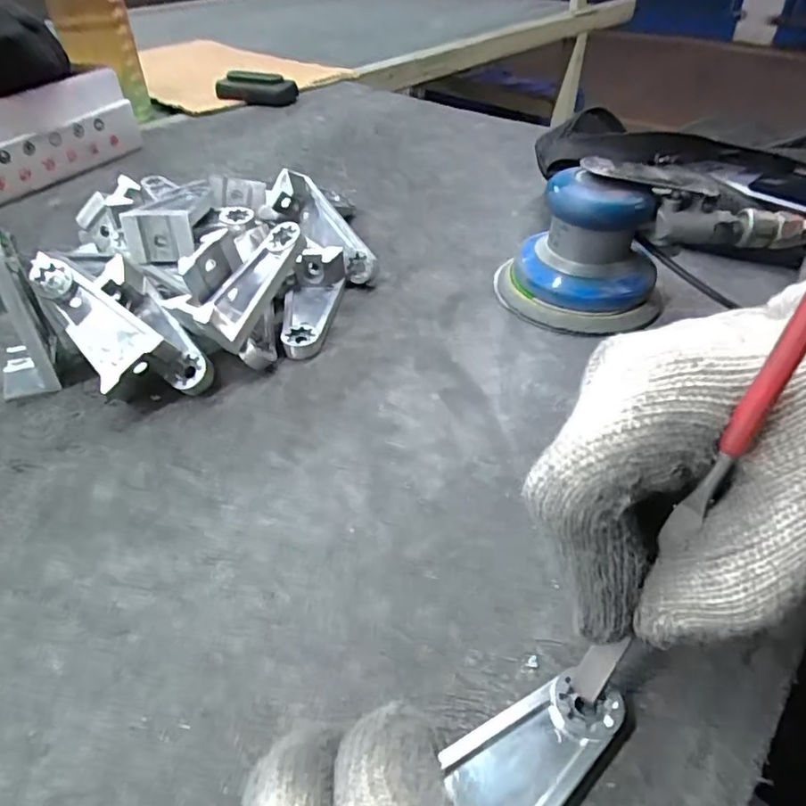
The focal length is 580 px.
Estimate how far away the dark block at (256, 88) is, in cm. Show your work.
Opposite edges: (215, 84), (299, 93)
Physical size ≈ 11.4 cm
Size in pixels = √((299 - 215)² + (93 - 84)²) = 84 px
Distance = focal length × physical size / size in pixels = 580 × 11.4 / 84 = 78.7 cm
